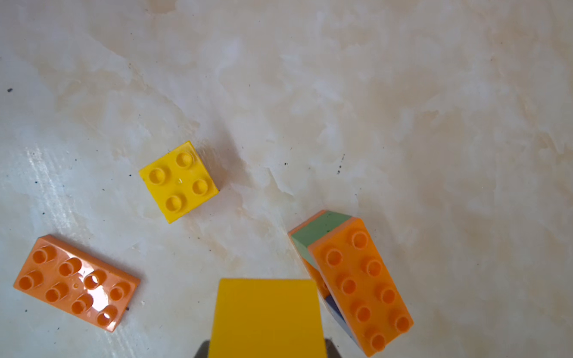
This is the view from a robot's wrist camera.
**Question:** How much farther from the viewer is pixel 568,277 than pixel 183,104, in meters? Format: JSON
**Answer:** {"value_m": 0.074}

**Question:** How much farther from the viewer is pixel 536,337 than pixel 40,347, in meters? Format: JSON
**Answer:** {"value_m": 0.091}

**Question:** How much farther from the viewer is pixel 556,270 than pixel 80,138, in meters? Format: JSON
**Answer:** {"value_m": 0.087}

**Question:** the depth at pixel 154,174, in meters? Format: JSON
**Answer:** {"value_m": 0.151}

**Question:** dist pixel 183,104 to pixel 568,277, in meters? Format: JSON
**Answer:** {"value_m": 0.344}

